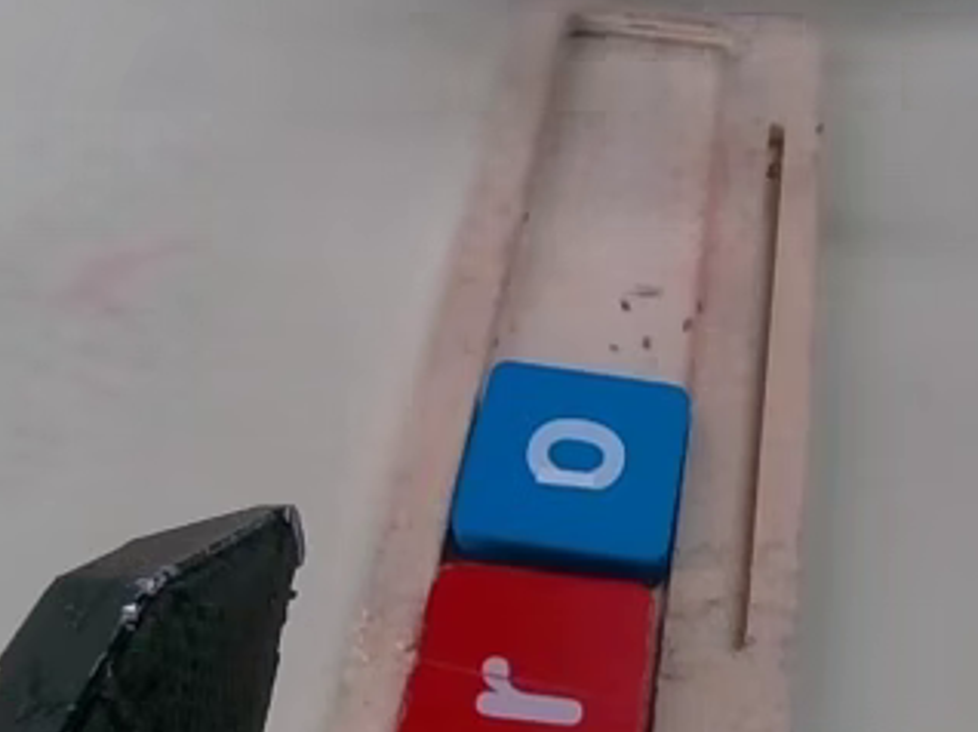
Edge to edge, how wide is the blue block, in cm? Use a full sentence.
Answer: The blue block measures 3.1 cm across.
Please tell me the depth of the blue block as seen from the camera. (Unit: cm) Use a full sentence.
Answer: Measured from the camera, the blue block is 17.5 cm away.
